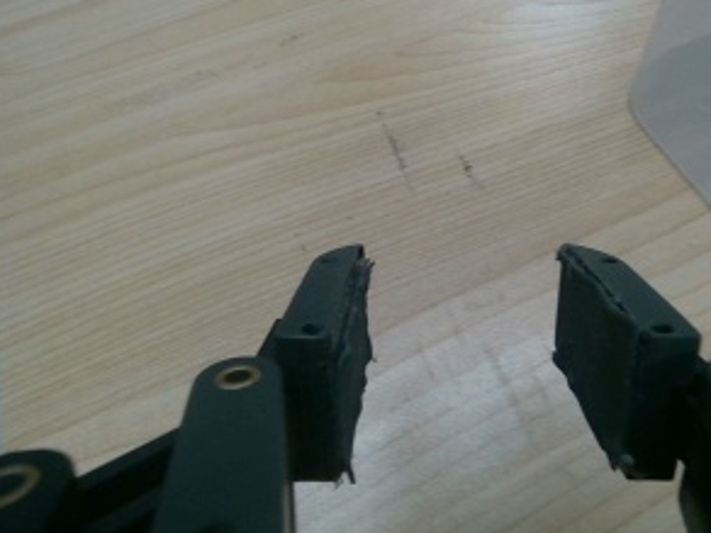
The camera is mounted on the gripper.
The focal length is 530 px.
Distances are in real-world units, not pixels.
**Question:** Distance between pixel <110, 74> and pixel <32, 293> please
**Answer:** 101 millimetres or so.

**Question:** Distance between pixel <665, 414> and pixel <215, 344> please
**Answer:** 135 millimetres or so.

**Question:** Distance between pixel <636, 461> and pixel <171, 132> please
**Answer:** 198 millimetres or so.

**Question:** Estimate depth: pixel <680, 79>.
**Answer:** It's 158 millimetres away.

